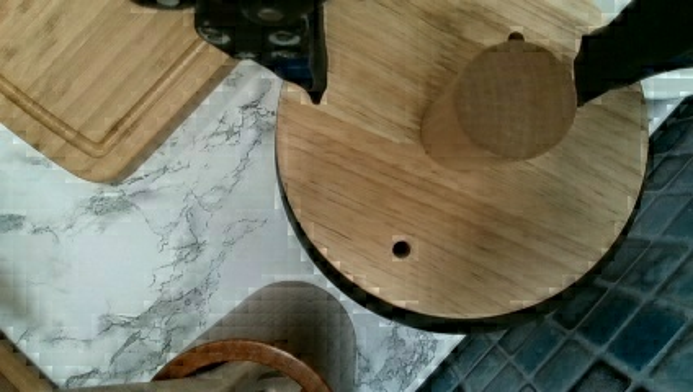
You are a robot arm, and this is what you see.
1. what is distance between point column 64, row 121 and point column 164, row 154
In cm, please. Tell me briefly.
Looks like 6.5 cm.
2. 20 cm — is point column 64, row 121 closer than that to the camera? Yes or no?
No.
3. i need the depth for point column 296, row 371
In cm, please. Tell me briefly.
Approximately 20.1 cm.
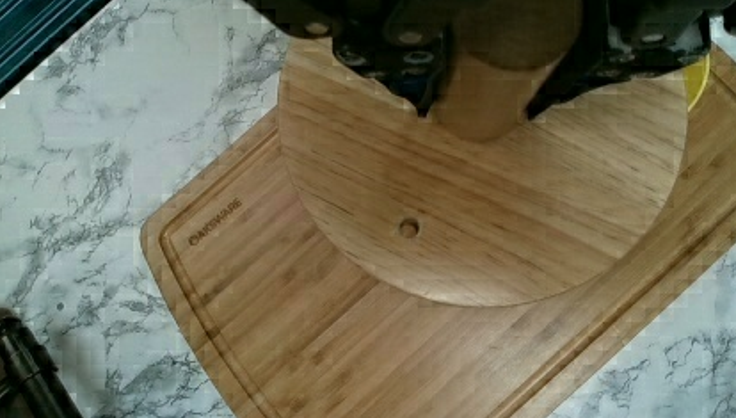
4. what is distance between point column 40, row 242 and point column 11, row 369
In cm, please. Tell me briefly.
Looks like 13.8 cm.
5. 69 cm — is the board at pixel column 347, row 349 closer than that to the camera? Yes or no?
Yes.
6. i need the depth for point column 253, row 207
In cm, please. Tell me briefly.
Approximately 42.0 cm.
